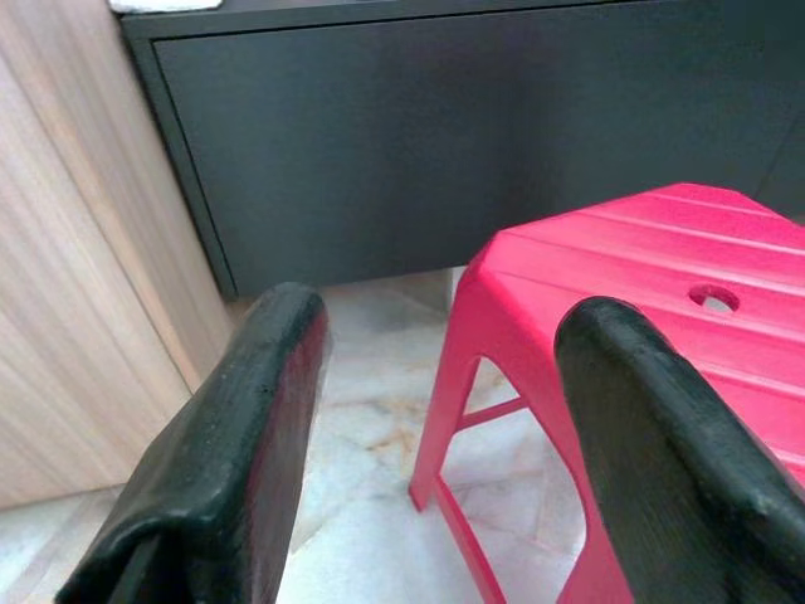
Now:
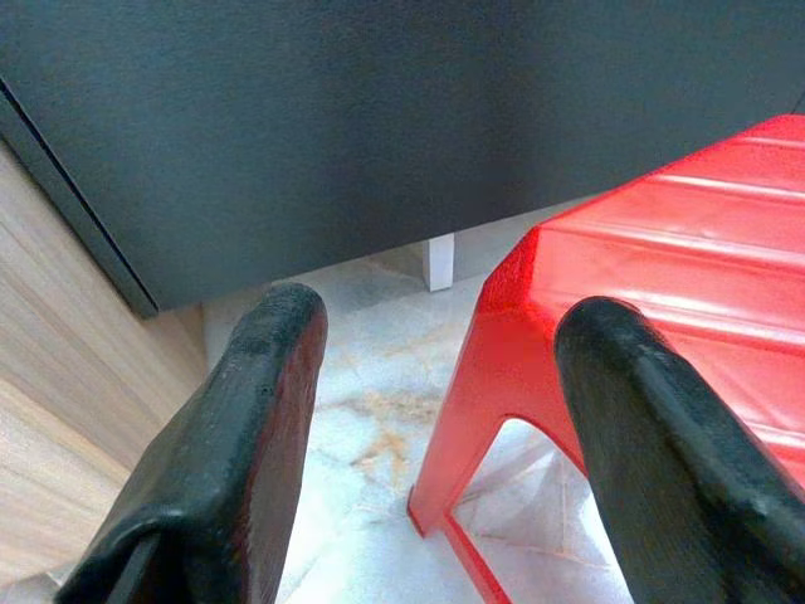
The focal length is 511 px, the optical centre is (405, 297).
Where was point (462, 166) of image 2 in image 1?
[475, 211]
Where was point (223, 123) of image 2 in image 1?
[308, 163]
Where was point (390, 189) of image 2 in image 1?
[420, 223]
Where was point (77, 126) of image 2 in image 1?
[216, 156]
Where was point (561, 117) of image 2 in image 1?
[553, 182]
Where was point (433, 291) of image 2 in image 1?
hidden
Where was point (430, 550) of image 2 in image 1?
[424, 523]
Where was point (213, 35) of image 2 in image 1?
[311, 106]
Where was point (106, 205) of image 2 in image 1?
[220, 212]
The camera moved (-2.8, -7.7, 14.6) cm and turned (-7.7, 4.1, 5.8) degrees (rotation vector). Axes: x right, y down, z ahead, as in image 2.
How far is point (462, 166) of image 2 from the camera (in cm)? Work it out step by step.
Same point in image 1: (475, 211)
Lens distortion: small
Without the rotation = (475, 211) rotated by (7.7, -4.1, -5.8) degrees = (427, 134)
Parallax in x = 427 - 462 = -35 px
Pixels from centre = 427 - 405 = 22 px
Depth = (focal length × move right - pixels from centre × move ahead) / parallax = (511 × (-2.8) - 22 × 14.6) / (-35) = (-1430.8 - 321.2) / (-35) = -1752 / (-35) = 50.1 cm
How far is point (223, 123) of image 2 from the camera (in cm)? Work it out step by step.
Same point in image 1: (308, 163)
Lens distortion: small
Without the rotation = (308, 163) rotated by (7.7, -4.1, -5.8) degrees = (247, 97)
Parallax in y = 97 - 123 = -26 px
Pixels from centre = 97 - 297 = -200 px
Depth = (focal length × move down - pixels from centre × move ahead) / parallax = (511 × (-7.7) - (-200) × 14.6) / (-26) = (-3934.7 - (-2920)) / (-26) = -1014.7 / (-26) = 39.0 cm
